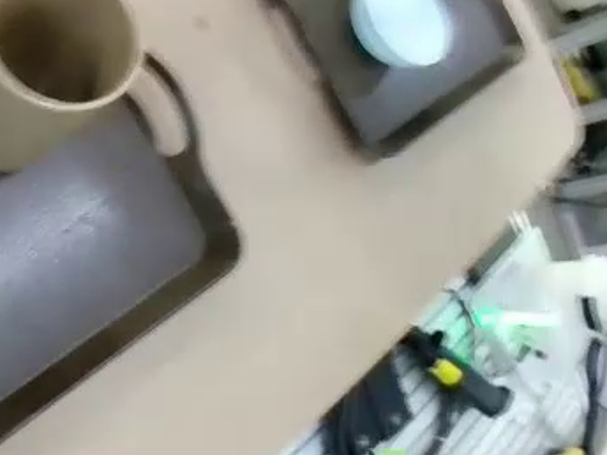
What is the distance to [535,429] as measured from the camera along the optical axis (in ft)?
3.282

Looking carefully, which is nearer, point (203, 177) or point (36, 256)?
point (36, 256)

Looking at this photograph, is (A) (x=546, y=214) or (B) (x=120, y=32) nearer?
(B) (x=120, y=32)

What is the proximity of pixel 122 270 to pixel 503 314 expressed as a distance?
0.660 meters

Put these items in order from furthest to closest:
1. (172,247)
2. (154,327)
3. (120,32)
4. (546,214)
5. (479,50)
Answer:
(546,214) > (479,50) > (172,247) > (154,327) > (120,32)

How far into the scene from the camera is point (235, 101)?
571 millimetres

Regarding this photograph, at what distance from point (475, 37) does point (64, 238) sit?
60.6 centimetres

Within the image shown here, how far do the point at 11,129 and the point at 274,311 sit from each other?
0.292 metres

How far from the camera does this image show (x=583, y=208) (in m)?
2.728

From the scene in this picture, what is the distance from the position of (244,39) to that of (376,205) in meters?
0.212

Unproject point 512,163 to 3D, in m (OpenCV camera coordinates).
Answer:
(0.278, -0.088, 0.821)

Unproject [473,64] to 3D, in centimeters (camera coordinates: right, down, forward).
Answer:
(22.3, -21.3, 80.0)

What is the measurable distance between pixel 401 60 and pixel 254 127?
17.7 cm

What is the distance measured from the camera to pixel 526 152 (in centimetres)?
84.6

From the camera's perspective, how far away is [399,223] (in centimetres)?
66.8

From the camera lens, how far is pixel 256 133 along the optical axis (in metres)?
0.579

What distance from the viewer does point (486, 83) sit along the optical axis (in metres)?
0.772

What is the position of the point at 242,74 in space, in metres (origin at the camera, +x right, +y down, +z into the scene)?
(-0.054, -0.141, 0.579)

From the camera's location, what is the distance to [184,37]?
550mm

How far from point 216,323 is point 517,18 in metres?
0.686

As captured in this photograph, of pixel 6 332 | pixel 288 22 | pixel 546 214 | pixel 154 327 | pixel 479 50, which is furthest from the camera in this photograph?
pixel 546 214

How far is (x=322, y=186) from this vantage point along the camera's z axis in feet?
2.012

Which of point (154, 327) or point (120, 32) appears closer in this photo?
point (120, 32)
